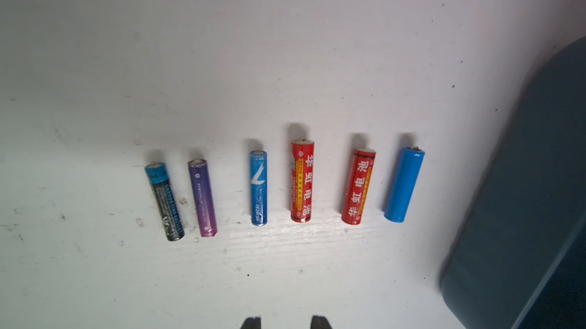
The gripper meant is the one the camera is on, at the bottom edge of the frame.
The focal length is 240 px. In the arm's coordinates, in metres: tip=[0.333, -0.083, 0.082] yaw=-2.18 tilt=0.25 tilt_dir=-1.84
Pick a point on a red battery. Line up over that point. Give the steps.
Red battery: pixel (363, 154)
Spot straight below the gripper: (263, 231)
Error right in the picture: about 0.061 m
Error up in the picture: about 0.049 m
Picture right, in the arm's axes = (cos(yaw), sin(yaw)) = (cos(-2.18), sin(-2.18)) = (-0.572, -0.820)
Picture up, in the arm's axes = (-sin(yaw), cos(yaw)) = (0.820, -0.572)
Move = error right * picture right + error up * picture up = 0.061 * (-0.572, -0.820) + 0.049 * (0.820, -0.572) = (0.005, -0.078) m
New position = tip + move = (0.333, -0.083) + (0.005, -0.078) = (0.338, -0.161) m
Distance to move = sqrt(0.005^2 + (-0.078)^2) = 0.078 m
Lined up before moving (within 0.02 m)? 0.078 >= 0.02, so no
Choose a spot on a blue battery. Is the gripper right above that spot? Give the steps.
Blue battery: pixel (410, 160)
Spot straight below the gripper: (263, 231)
Error right in the picture: about 0.095 m
Error up in the picture: about 0.043 m
Picture right, in the arm's axes = (cos(yaw), sin(yaw)) = (cos(-2.18), sin(-2.18)) = (-0.572, -0.820)
Picture up, in the arm's axes = (-sin(yaw), cos(yaw)) = (0.820, -0.572)
Move = error right * picture right + error up * picture up = 0.095 * (-0.572, -0.820) + 0.043 * (0.820, -0.572) = (-0.019, -0.102) m
New position = tip + move = (0.333, -0.083) + (-0.019, -0.102) = (0.314, -0.185) m
Distance to move = sqrt((-0.019)^2 + (-0.102)^2) = 0.104 m
Lined up (within 0.02 m)? 0.104 >= 0.02, so no
